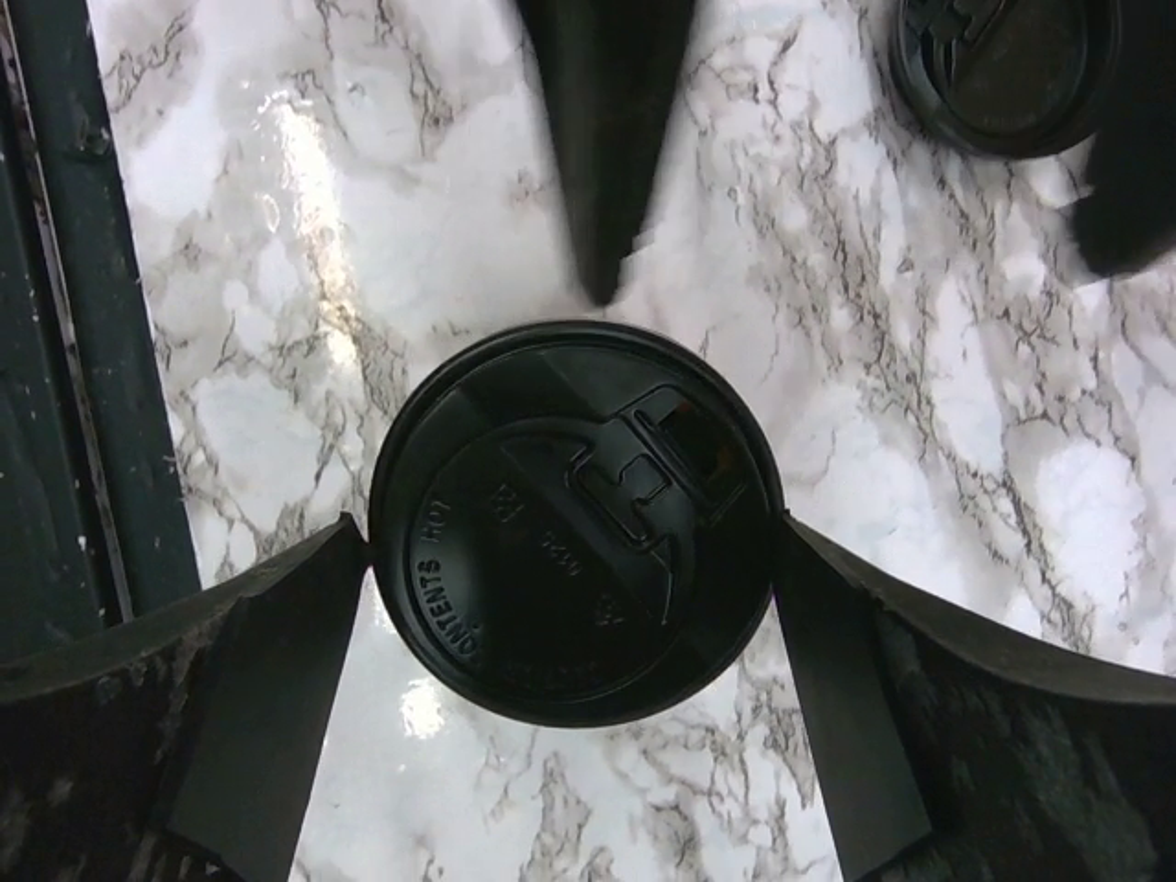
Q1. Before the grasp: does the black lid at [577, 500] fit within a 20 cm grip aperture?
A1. yes

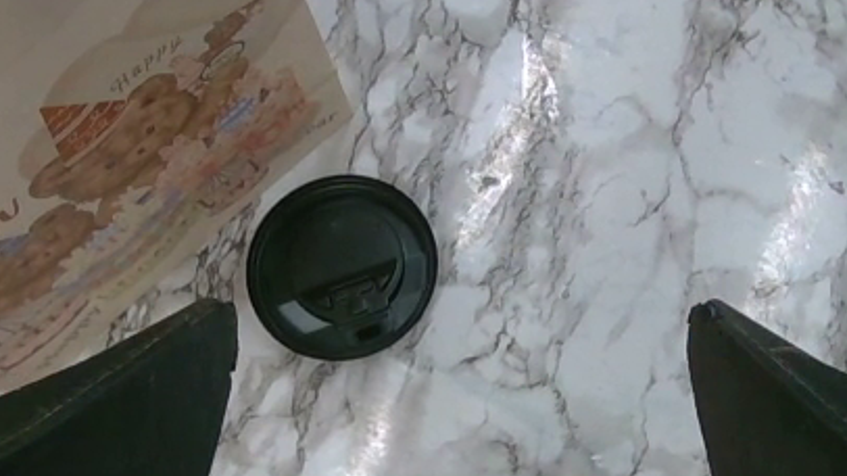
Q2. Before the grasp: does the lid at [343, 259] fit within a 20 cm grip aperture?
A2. yes

